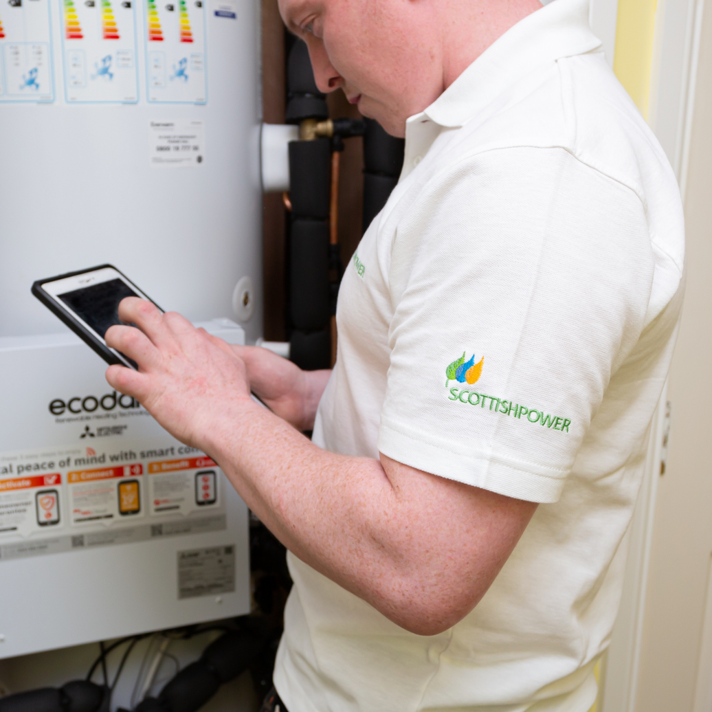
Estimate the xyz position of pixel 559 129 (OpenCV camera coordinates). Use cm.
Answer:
(13, -15, 52)

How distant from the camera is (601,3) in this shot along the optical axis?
1003 mm

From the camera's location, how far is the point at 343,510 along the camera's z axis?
1.78 feet

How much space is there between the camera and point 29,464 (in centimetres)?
96

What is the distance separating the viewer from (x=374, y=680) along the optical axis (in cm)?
72

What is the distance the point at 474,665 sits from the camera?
27.7 inches

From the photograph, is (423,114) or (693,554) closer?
(423,114)

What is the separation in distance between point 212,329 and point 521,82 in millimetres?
554

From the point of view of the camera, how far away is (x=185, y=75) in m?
1.01

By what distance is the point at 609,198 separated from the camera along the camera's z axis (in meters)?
0.52

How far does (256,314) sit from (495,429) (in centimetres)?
77

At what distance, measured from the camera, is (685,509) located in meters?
1.23

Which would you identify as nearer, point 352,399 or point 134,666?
point 352,399

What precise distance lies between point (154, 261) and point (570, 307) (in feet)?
2.26

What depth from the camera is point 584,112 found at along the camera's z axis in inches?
21.7

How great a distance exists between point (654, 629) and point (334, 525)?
0.91 meters

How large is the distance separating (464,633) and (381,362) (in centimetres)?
25

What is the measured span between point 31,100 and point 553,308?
75 cm

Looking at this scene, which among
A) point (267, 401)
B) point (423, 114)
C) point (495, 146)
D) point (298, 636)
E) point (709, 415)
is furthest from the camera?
point (709, 415)

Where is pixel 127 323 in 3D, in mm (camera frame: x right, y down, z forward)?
(-247, -35, 831)

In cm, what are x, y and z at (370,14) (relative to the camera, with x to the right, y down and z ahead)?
(1, -28, 64)

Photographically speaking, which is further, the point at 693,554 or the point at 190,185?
the point at 693,554

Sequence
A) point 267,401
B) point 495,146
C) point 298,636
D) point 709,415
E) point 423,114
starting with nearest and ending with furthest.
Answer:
point 495,146 → point 423,114 → point 298,636 → point 267,401 → point 709,415
